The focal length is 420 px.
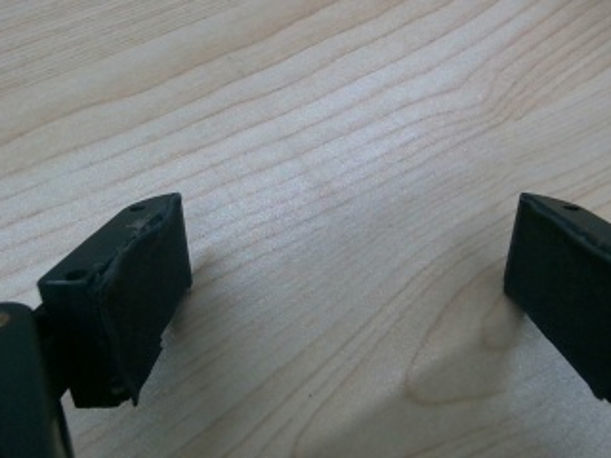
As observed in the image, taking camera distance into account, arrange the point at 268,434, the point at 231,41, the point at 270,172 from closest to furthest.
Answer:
the point at 268,434 → the point at 270,172 → the point at 231,41

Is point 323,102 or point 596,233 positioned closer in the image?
point 596,233

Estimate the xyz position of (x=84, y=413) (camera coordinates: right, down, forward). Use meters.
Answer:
(-0.047, 0.039, 0.090)

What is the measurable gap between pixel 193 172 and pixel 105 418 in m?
0.063

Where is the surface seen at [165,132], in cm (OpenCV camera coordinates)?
(-4.0, -2.8, 12.0)

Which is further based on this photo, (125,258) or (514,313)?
(514,313)

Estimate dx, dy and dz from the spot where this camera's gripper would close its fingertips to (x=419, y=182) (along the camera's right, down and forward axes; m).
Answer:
(0.017, -0.015, 0.001)

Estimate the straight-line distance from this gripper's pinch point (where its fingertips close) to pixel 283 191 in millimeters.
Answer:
23

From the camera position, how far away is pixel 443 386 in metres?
0.091

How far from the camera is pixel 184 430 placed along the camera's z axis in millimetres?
88

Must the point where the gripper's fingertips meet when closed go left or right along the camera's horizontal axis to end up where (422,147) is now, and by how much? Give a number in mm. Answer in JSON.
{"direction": "right", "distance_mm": 19}

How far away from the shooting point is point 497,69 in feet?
0.423

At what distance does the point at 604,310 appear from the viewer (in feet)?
0.205

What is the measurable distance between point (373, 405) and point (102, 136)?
0.102 meters

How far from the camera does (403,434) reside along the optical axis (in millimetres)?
87

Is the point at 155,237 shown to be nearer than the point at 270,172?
Yes

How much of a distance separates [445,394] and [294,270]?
4.4 centimetres

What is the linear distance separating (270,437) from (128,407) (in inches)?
1.23

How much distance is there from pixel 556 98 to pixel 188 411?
5.29 inches

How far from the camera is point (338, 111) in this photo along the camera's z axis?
0.123 m

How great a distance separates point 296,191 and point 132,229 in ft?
0.163

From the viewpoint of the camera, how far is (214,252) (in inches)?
4.12

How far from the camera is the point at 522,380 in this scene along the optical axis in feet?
0.298

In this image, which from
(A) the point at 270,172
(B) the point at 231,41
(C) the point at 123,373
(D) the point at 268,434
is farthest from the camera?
(B) the point at 231,41

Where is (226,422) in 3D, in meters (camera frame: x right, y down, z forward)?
(-0.017, 0.041, 0.089)

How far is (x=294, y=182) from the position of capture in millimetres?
113

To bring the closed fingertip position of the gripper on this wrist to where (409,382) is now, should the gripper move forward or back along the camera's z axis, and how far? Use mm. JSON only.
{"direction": "back", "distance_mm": 20}
